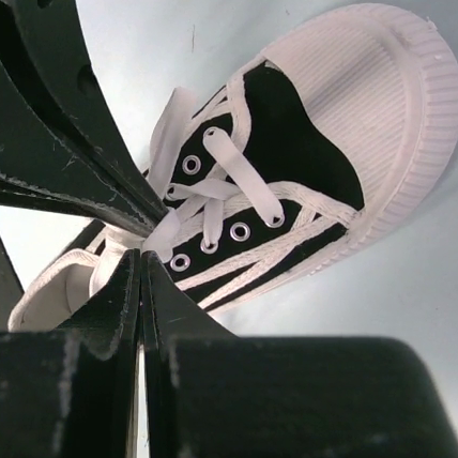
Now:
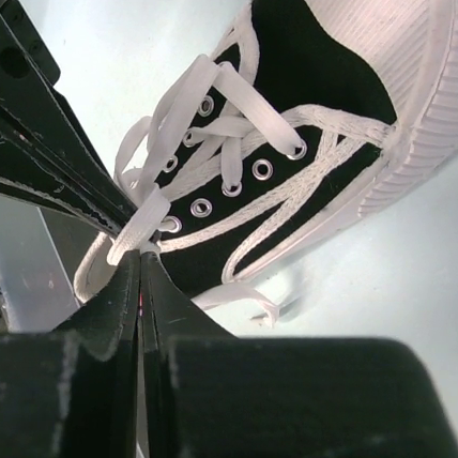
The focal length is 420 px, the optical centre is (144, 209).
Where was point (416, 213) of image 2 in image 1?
[348, 276]
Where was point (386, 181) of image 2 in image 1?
[342, 253]
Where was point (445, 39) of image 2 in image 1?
[411, 153]
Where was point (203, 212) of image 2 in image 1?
[181, 266]
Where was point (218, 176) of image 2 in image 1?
[200, 233]
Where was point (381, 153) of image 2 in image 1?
[346, 232]
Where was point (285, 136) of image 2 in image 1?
[269, 205]
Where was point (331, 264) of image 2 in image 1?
[266, 311]
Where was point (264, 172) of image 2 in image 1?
[242, 235]
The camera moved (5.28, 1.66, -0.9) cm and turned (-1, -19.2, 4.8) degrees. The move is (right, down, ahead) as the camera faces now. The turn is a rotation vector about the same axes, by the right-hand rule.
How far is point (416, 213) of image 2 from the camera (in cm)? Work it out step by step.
In image 1: (348, 276)
Lens distortion: small
Without the rotation = (348, 276) rotated by (1, 19.2, -4.8) degrees = (571, 257)
Parallax in x = 571 - 416 = 155 px
Pixels from centre = 571 - 144 = 427 px
Depth = (focal length × move right - pixels from centre × move ahead) / parallax = (420 × 5.28 - 427 × (-0.9)) / 155 = (2217.6 - (-384.3)) / 155 = 2601.9 / 155 = 16.8 cm
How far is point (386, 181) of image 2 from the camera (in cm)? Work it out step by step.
In image 1: (342, 253)
Lens distortion: small
Without the rotation = (342, 253) rotated by (1, 19.2, -4.8) degrees = (559, 228)
Parallax in x = 559 - 386 = 173 px
Pixels from centre = 559 - 144 = 415 px
Depth = (focal length × move right - pixels from centre × move ahead) / parallax = (420 × 5.28 - 415 × (-0.9)) / 173 = (2217.6 - (-373.5)) / 173 = 2591.1 / 173 = 15.0 cm
